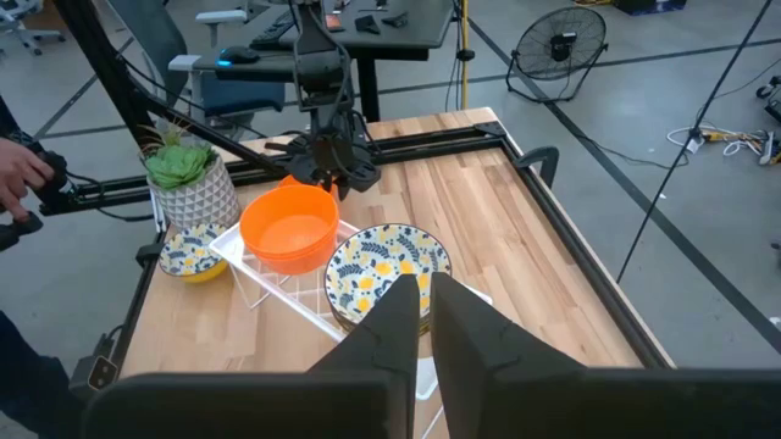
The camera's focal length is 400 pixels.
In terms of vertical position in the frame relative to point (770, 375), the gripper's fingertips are further up.
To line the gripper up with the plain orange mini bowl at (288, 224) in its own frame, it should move 141 millimetres left and 132 millimetres down.
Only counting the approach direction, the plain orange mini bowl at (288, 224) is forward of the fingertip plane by 393 millimetres.
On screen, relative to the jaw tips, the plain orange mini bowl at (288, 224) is higher.
